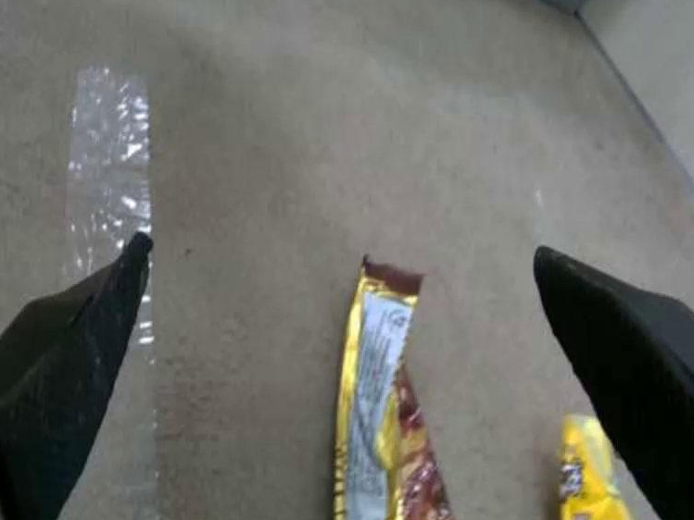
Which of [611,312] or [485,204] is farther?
[485,204]

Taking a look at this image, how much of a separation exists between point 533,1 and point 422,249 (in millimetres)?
573

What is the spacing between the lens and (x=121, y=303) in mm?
104

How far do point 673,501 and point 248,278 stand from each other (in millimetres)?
237

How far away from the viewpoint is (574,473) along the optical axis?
11.87 inches

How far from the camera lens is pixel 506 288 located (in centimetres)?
40.4

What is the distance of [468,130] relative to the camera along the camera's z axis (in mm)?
495

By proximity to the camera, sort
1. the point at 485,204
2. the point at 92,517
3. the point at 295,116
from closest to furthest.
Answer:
the point at 92,517
the point at 295,116
the point at 485,204

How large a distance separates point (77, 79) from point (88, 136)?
37 millimetres

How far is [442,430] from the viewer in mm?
305

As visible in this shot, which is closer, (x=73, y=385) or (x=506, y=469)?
(x=73, y=385)

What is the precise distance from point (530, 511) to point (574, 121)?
0.46 meters

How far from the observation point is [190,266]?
10.61 inches

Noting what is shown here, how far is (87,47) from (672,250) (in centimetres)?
65.9

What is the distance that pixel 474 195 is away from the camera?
44.4 centimetres

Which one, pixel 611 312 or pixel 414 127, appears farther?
pixel 414 127

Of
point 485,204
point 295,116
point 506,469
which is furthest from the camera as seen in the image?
point 485,204

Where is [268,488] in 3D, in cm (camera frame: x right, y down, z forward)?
(-4.1, 9.0, 23.4)

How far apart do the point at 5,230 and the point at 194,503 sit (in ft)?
0.47

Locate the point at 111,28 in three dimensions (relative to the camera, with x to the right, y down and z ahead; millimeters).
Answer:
(-170, -126, 316)

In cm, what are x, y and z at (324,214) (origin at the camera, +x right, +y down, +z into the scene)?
(-1.7, -2.6, 34.3)

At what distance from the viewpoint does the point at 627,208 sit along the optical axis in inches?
23.30

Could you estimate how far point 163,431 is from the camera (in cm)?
22.1
